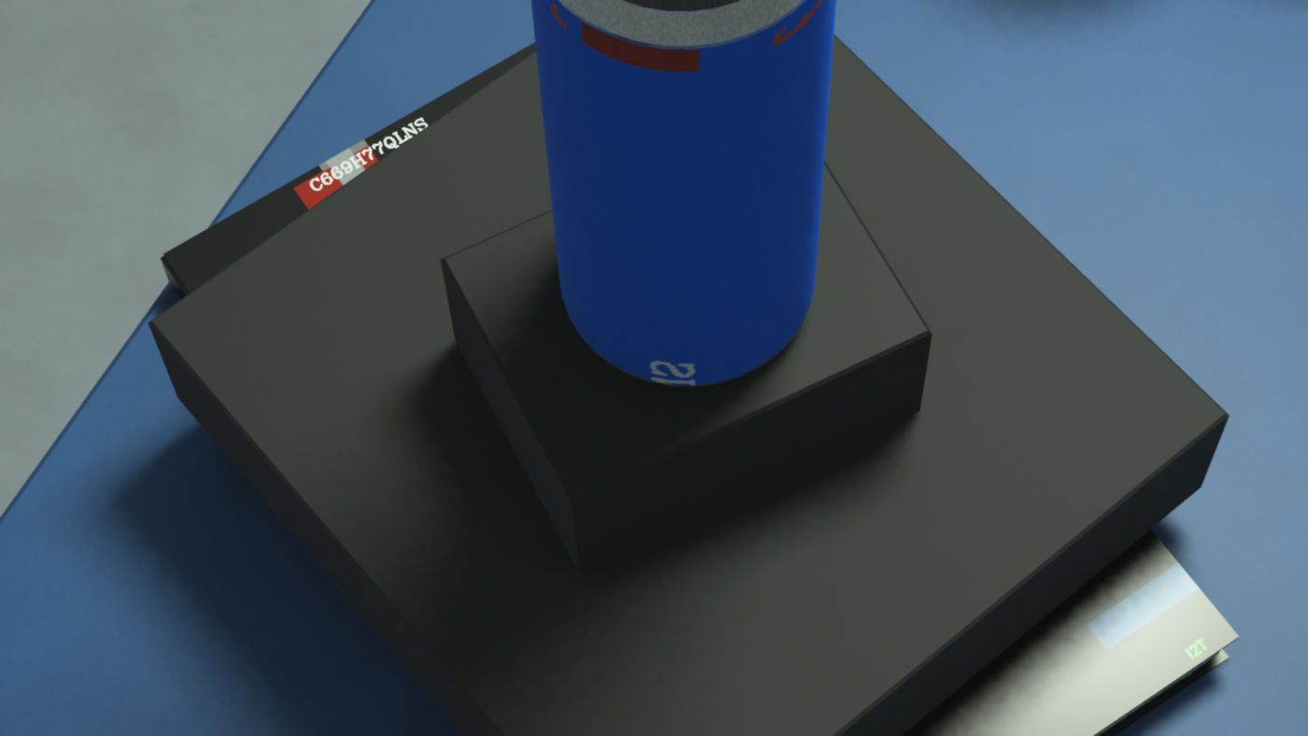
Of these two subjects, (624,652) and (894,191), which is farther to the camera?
(894,191)

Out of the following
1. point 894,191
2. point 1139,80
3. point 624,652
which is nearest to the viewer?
point 624,652

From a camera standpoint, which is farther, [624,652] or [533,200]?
[533,200]

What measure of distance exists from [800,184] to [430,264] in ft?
0.457

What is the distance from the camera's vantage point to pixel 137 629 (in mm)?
642

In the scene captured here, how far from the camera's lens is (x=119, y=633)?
2.105ft

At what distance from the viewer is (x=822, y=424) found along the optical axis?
0.582 metres

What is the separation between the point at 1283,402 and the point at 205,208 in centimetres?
92.2

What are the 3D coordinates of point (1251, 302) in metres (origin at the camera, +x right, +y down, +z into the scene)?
(0.147, -0.016, 0.675)

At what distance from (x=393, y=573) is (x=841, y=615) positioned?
3.77 inches

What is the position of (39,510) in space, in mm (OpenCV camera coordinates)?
(-147, 34, 656)

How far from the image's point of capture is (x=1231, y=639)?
2.037 feet

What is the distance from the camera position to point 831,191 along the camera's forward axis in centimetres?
58.3

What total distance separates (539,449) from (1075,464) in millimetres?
120

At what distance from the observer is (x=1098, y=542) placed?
60.5 cm

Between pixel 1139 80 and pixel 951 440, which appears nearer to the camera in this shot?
pixel 951 440

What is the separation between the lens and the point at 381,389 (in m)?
0.607

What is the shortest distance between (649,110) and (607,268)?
0.210 ft

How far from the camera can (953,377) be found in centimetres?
60.6

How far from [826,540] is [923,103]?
157 mm

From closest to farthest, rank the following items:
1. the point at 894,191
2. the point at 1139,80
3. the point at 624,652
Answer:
the point at 624,652 → the point at 894,191 → the point at 1139,80

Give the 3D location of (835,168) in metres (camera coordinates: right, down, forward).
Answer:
(0.042, -0.046, 0.631)

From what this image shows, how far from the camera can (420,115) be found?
68.6cm
